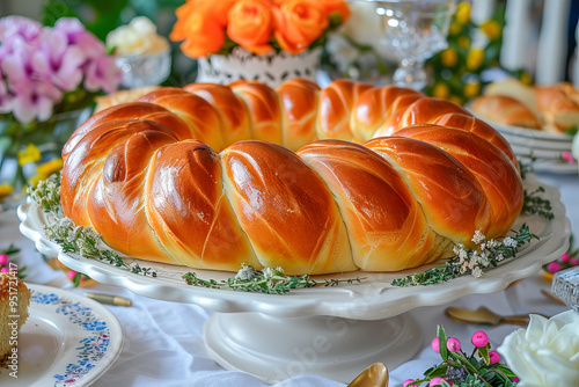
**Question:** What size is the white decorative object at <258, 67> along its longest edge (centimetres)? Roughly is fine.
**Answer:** I make the white decorative object at <258, 67> about 11 cm.

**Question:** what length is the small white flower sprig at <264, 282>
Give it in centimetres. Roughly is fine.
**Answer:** Approximately 10 cm.

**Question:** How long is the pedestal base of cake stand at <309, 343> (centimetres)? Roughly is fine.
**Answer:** I'd put the pedestal base of cake stand at <309, 343> at 14 cm.

